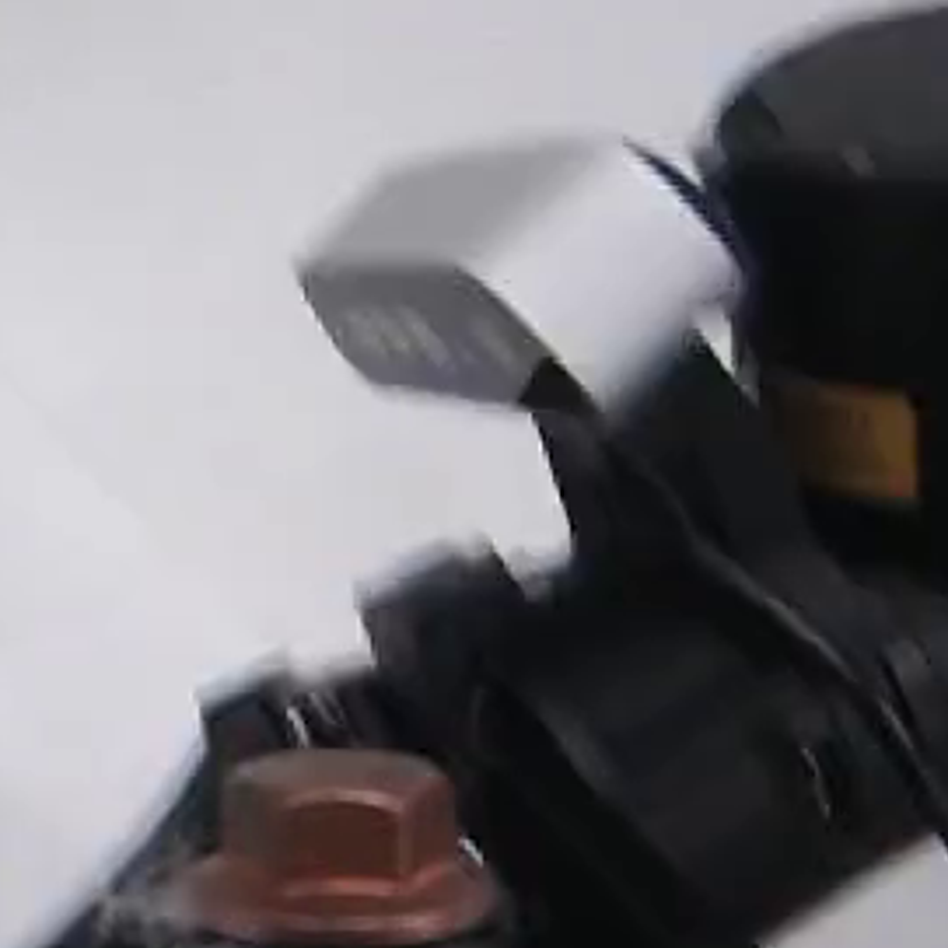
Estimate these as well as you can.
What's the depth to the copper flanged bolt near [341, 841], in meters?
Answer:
Roughly 0.11m from the viewpoint.
